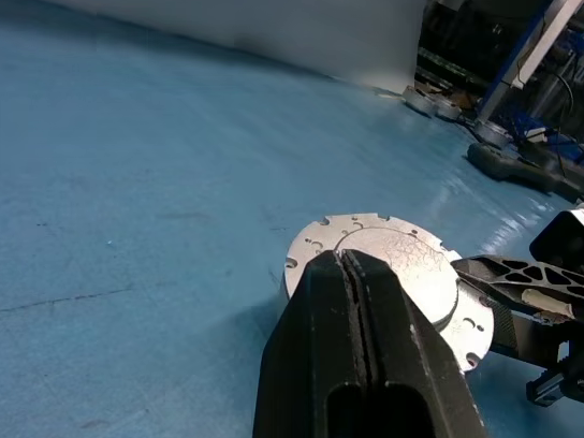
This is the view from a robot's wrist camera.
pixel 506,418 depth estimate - 22.7 centimeters
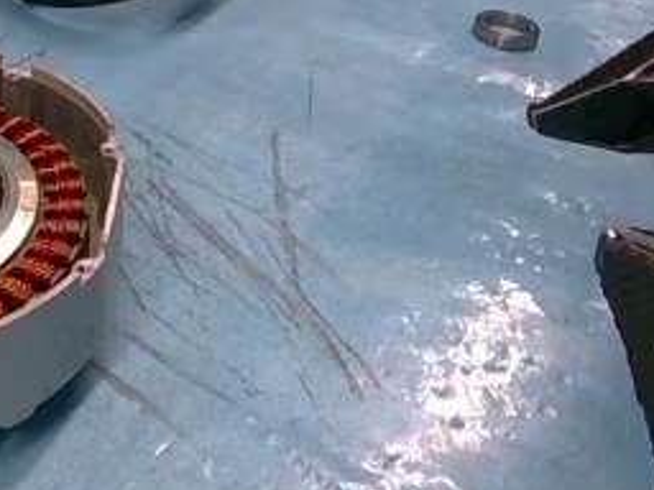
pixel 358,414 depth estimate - 18.8 centimeters
